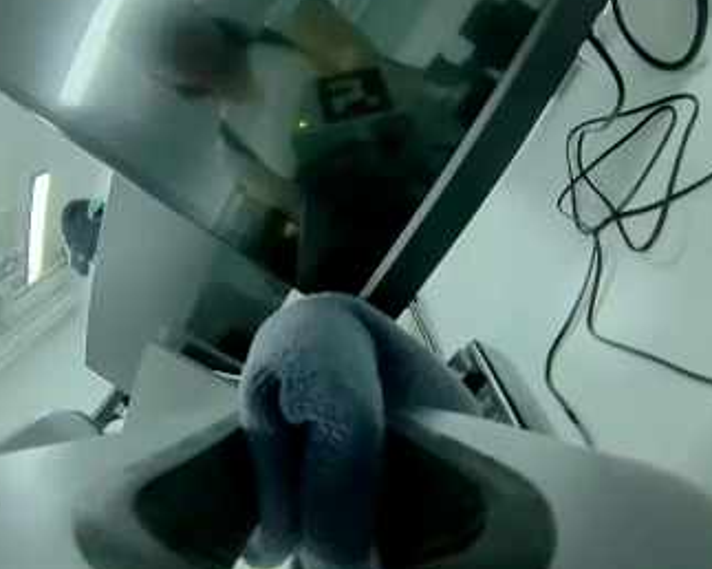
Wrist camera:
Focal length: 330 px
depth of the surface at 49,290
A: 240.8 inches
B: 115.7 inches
B
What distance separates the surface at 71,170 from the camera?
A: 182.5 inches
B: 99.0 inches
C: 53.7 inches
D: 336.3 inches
B
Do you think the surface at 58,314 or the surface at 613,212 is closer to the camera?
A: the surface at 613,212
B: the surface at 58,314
A
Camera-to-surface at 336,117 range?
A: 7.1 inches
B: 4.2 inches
B
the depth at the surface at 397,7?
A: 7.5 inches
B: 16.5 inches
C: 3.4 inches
C
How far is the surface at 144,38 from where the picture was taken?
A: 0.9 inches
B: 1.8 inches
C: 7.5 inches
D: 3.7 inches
D
